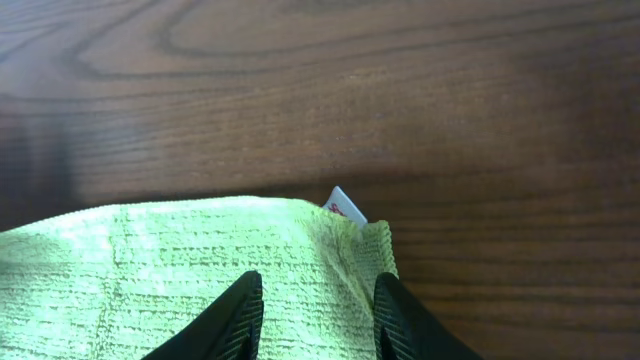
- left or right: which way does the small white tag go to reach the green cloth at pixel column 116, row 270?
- Left
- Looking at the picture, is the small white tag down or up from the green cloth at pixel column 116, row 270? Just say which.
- Up
